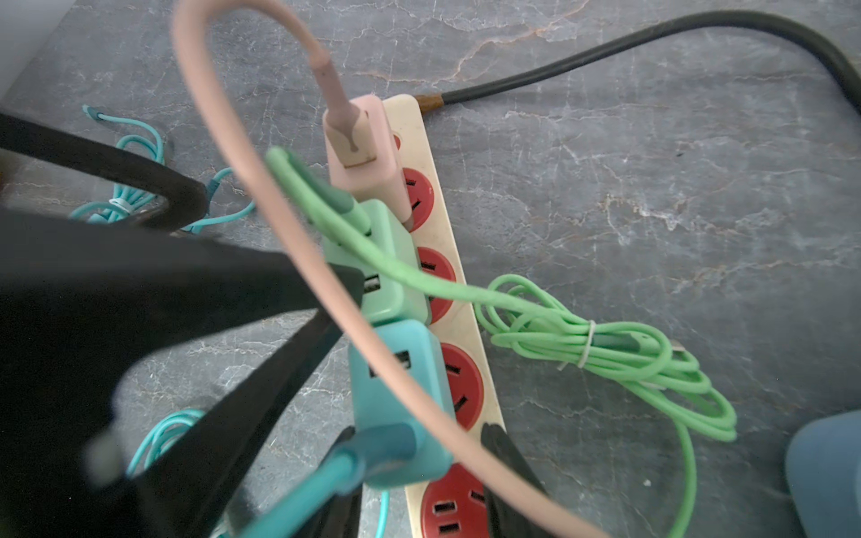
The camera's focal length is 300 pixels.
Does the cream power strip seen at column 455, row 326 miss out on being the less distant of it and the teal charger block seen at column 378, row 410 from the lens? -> Yes
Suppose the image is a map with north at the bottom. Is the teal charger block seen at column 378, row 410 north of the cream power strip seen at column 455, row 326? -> Yes
